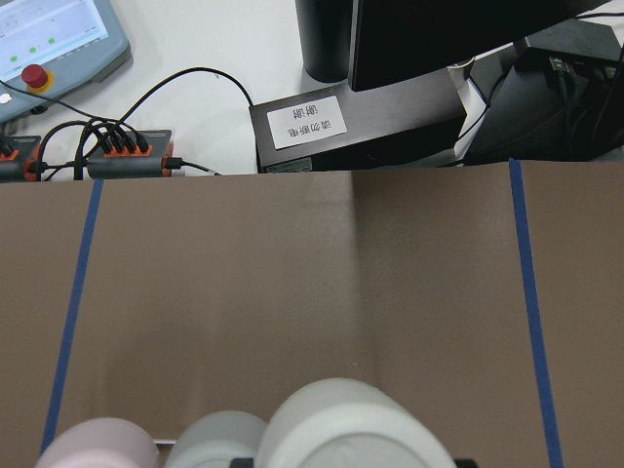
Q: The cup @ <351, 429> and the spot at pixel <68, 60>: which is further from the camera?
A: spot at pixel <68, 60>
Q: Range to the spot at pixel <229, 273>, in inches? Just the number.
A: 16.0
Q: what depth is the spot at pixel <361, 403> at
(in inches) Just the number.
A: 6.1
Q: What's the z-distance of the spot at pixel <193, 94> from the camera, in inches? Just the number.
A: 23.8
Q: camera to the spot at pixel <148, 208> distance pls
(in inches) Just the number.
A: 17.1
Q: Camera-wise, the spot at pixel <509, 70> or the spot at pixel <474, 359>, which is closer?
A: spot at pixel <474, 359>
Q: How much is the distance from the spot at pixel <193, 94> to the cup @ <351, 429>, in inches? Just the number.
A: 21.7
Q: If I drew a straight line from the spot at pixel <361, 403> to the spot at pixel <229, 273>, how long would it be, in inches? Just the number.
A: 10.6
